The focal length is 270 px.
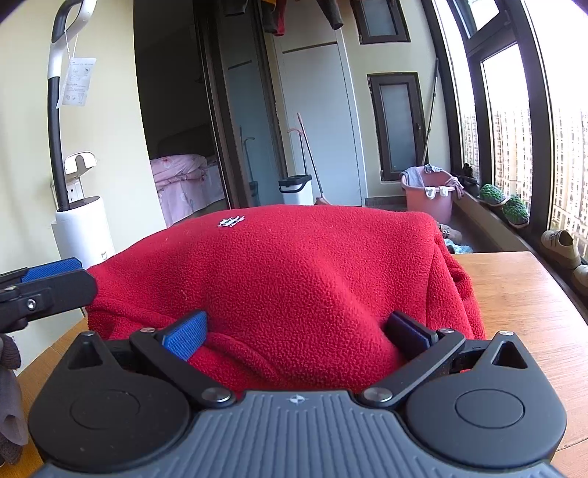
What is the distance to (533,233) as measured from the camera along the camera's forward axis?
850 mm

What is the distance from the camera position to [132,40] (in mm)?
631

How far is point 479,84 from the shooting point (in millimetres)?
1165

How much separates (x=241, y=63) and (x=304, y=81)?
63.4 cm

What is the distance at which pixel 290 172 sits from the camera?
8.105ft

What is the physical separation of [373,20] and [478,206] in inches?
71.00

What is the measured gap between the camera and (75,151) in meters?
0.534

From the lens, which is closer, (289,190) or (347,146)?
(289,190)

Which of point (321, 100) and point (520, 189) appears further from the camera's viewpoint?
point (321, 100)

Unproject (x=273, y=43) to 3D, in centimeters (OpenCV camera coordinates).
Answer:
(-21.3, -189.2, 198.6)

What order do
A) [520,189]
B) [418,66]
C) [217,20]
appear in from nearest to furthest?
[520,189] → [217,20] → [418,66]

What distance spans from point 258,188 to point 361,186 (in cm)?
92.1

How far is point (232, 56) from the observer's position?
6.758 ft

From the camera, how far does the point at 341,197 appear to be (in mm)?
2435

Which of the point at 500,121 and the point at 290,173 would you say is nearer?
the point at 500,121

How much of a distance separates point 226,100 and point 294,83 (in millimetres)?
975

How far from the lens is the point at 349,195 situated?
2413mm

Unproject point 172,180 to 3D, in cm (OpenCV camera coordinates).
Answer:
(-88.1, -50.1, 177.5)

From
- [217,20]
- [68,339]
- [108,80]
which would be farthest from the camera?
[217,20]

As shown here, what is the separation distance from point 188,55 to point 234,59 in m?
0.560

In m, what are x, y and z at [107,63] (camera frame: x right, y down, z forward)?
(-0.605, -0.597, 0.563)

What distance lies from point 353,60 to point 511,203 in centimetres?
175.4

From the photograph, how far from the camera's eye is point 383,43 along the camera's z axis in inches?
69.69
